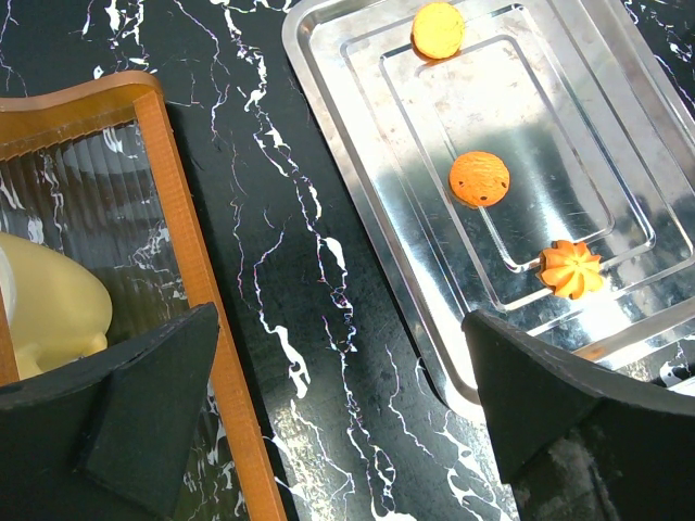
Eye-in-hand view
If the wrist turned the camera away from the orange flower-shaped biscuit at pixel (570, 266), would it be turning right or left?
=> left
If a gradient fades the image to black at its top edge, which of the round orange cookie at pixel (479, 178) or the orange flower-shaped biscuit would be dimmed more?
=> the round orange cookie
